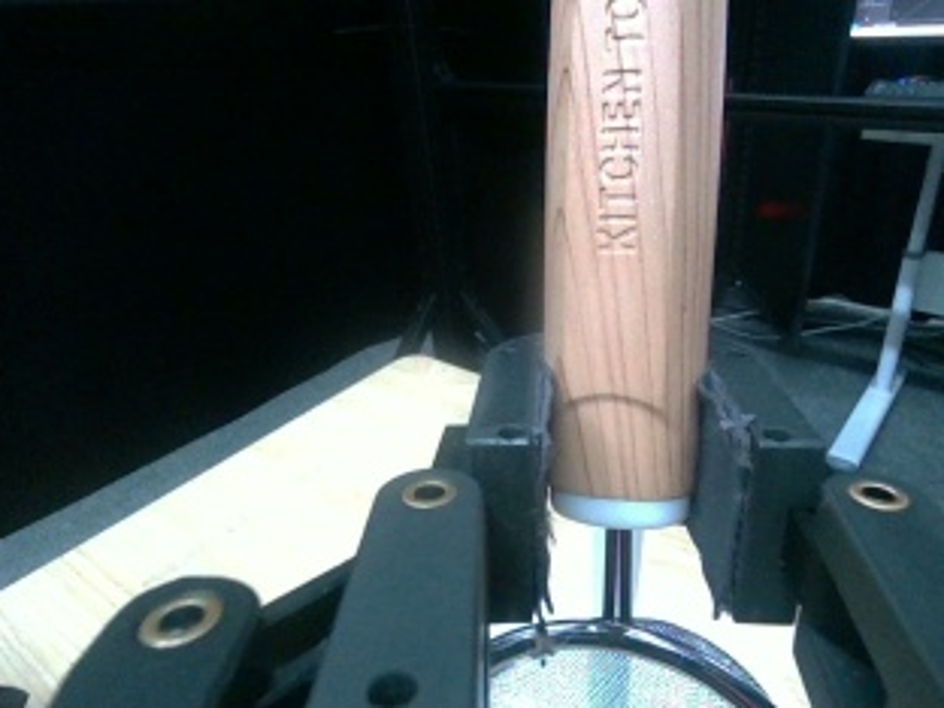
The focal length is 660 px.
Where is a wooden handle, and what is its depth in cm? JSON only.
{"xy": [636, 52], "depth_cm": 8.3}
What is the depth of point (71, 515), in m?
1.354
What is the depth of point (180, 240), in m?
1.243
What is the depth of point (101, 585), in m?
0.447
